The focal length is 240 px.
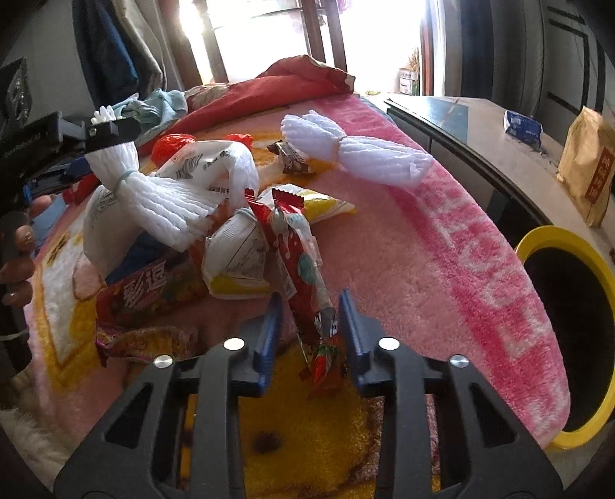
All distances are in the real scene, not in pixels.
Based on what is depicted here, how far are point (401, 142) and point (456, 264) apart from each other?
0.173 metres

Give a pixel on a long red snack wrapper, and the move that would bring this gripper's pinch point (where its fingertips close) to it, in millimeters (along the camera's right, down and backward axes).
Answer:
(307, 276), offset (-1, -22, 24)

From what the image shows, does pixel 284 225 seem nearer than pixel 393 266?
Yes

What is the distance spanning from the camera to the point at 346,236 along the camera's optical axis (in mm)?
162

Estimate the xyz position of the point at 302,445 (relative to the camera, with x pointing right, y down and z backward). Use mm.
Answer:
(-2, 93, -80)

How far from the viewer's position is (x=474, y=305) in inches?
4.35

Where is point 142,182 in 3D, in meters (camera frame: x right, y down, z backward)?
(-0.103, -0.039, -0.118)

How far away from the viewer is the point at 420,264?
5.39 inches

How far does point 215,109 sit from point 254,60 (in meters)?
1.214

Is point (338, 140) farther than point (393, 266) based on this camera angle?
Yes

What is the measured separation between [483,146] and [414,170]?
569 mm

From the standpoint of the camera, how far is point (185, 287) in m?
0.130

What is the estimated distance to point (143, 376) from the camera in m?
0.055

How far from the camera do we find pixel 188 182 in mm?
143

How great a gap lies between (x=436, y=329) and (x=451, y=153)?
0.657 meters

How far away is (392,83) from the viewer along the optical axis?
2.246 m

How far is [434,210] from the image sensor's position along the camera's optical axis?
6.53 inches

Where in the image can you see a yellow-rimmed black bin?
[554, 230]

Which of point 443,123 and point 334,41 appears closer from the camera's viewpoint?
point 443,123
